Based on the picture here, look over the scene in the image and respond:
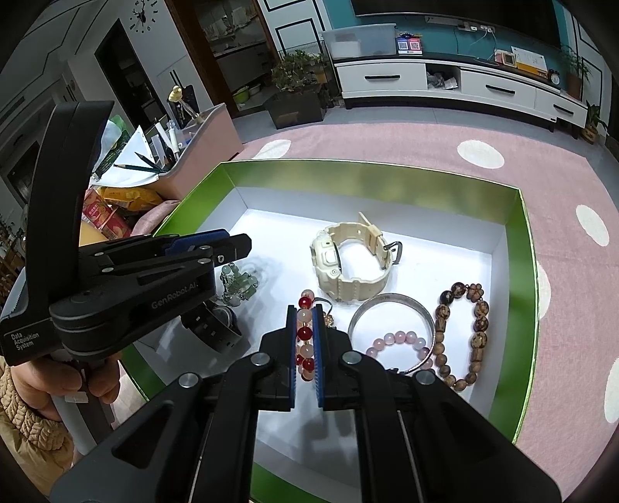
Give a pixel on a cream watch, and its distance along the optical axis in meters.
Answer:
[348,263], 0.198 meters

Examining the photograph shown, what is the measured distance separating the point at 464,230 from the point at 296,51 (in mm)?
1857

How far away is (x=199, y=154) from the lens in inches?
13.55

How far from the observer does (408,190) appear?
6.26 inches

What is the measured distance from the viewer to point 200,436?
0.050m

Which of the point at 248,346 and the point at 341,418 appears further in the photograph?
the point at 248,346

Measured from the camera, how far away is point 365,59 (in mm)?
1118

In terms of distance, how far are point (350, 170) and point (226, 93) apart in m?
2.764

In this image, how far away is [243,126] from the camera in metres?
1.910

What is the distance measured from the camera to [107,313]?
61 mm

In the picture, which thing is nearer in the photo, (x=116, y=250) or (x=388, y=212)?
(x=116, y=250)

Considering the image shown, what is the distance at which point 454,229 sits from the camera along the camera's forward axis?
16.2cm

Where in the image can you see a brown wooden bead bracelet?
[462, 332]

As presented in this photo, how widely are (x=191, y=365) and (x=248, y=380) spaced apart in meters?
0.151

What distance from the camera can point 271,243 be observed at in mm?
238

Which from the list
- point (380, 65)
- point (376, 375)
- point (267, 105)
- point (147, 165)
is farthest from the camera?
point (267, 105)

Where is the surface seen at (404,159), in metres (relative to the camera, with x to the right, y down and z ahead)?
(0.124, -0.116, 0.268)

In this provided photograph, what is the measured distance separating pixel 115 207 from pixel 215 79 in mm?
2462

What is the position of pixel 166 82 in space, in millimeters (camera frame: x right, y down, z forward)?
(-1591, -1932, 1851)

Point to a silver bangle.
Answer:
[391, 300]

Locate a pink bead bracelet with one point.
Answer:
(402, 341)
